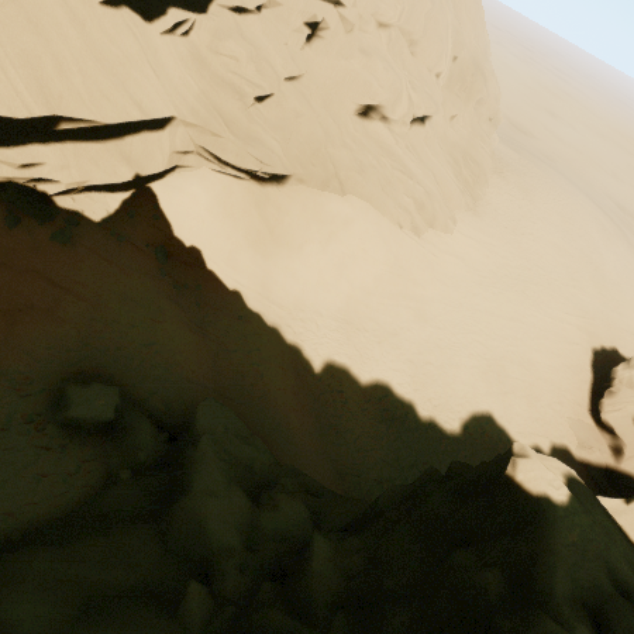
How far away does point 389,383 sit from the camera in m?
23.9

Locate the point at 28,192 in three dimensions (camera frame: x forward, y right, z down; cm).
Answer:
(1378, -943, -408)

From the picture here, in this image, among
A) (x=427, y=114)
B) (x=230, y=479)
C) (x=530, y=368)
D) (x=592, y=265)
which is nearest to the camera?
(x=230, y=479)

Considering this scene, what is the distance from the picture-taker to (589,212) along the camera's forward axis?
48.3 metres

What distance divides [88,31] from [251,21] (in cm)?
758

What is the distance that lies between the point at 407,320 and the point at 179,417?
15.5 meters

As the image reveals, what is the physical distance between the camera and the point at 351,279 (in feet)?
81.5

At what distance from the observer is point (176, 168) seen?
18.5 m

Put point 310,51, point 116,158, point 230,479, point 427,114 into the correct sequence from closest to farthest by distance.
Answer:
point 230,479, point 116,158, point 310,51, point 427,114

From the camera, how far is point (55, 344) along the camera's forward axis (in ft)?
43.2

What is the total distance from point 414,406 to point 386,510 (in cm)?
1359

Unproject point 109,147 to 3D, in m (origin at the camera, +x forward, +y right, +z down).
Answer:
(15.08, -7.40, -6.04)

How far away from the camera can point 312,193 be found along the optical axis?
2307 centimetres

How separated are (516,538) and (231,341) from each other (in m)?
12.4

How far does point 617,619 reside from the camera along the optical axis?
8200 mm

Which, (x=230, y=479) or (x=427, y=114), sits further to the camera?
(x=427, y=114)

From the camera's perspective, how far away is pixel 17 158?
1256 centimetres

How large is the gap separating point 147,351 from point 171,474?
4.75m

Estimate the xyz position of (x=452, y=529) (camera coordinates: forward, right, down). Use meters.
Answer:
(9.60, 2.67, 4.19)

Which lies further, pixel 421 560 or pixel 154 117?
pixel 154 117

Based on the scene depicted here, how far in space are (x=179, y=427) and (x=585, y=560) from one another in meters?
10.6

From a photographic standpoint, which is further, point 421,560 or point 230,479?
point 230,479

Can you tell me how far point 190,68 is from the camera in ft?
54.0
